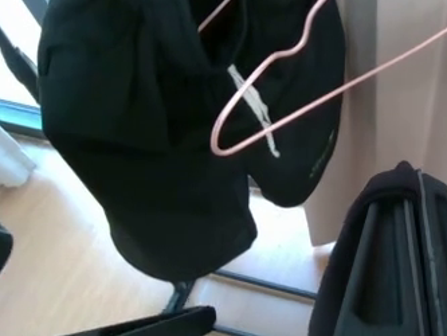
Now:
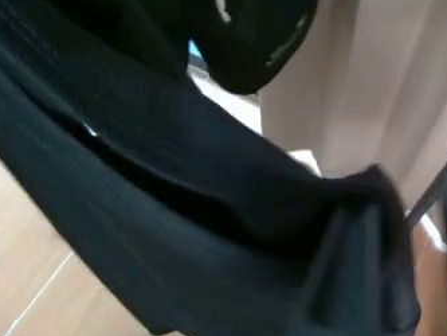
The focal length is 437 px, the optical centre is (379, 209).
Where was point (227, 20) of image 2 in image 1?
[277, 155]
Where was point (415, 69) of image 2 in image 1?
[435, 144]
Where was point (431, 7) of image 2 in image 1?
[437, 93]
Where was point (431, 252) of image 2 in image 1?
out of view
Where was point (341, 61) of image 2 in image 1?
[369, 153]
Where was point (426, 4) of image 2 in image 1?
[432, 92]
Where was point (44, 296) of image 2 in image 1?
out of view
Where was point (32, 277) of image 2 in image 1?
out of view
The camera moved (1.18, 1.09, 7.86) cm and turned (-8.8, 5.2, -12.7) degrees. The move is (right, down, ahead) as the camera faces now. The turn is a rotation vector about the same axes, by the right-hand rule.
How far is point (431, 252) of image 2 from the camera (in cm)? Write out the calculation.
Same point in image 1: out of view, so can't triangulate
Depth ≈ 133.9 cm
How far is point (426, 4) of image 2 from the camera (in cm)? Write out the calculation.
Same point in image 1: (432, 92)
Lens distortion: small
With the camera's turn undone = (432, 92) rotated by (8.8, -5.2, 12.7) degrees = (427, 30)
Shift in y = 30 - 4 = 26 px
Pixels from centre = 30 - 209 = -179 px
Depth = (focal length * move down - pixels from centre * move ahead) / shift = (437 * 1.09 - (-179) * 7.86) / 26 = (476.33 - (-1406.94)) / 26 = 1883.27 / 26 = 72.4 cm
